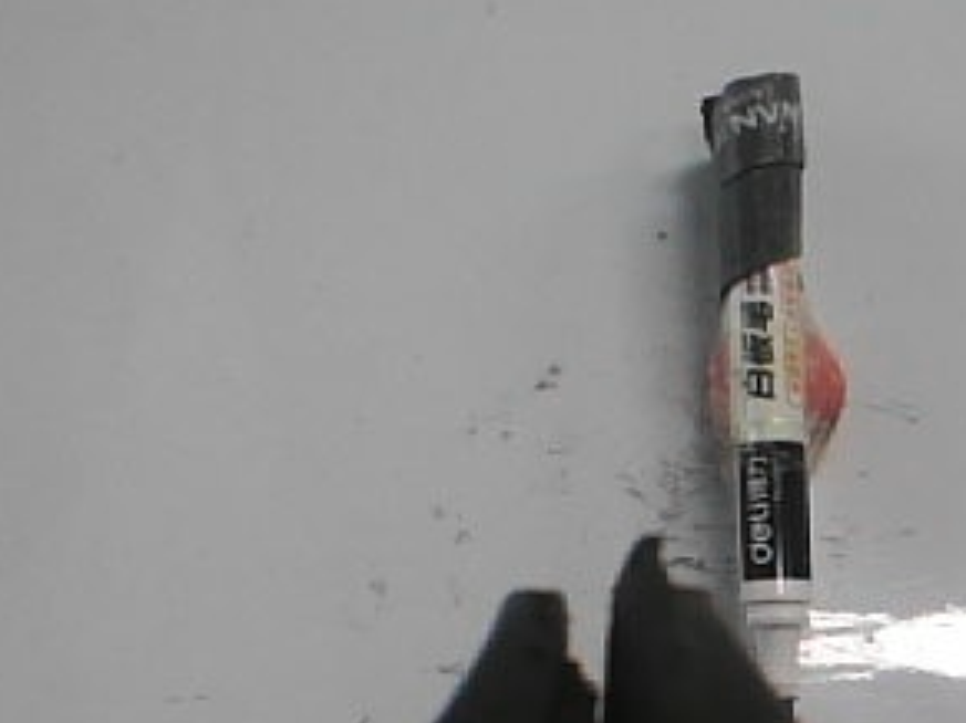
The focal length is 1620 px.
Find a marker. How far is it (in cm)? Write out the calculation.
Pixel: (765, 356)
Edge pixels: (745, 80), (805, 627)
Size in the image = sqrt((805 - 745)^2 + (627 - 80)^2) = 550 px
True size: about 11.4 cm
Distance from the camera = focal length * true size / size in the image = 1620 * 11.4 / 550 = 33.6 cm
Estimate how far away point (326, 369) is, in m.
0.364
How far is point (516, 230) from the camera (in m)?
0.370
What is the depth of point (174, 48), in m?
0.384
